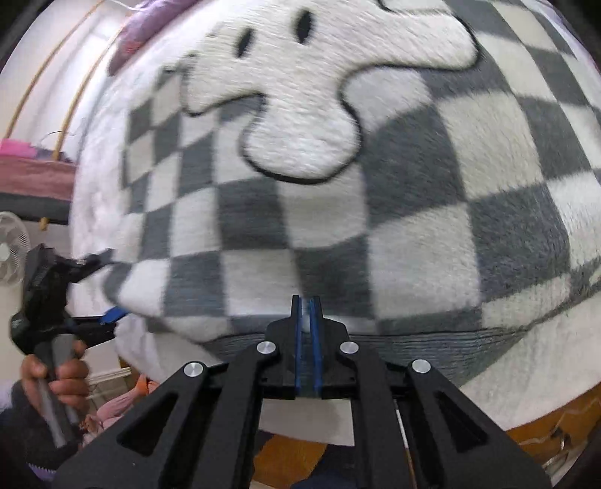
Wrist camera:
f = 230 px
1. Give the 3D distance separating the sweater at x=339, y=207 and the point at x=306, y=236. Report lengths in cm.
2.5cm
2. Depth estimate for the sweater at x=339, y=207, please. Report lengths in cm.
12.9cm
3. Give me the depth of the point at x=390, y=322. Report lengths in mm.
119mm
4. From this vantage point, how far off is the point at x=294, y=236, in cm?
13.8cm
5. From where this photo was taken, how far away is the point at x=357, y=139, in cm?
12.4cm
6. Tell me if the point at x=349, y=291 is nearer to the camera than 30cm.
yes
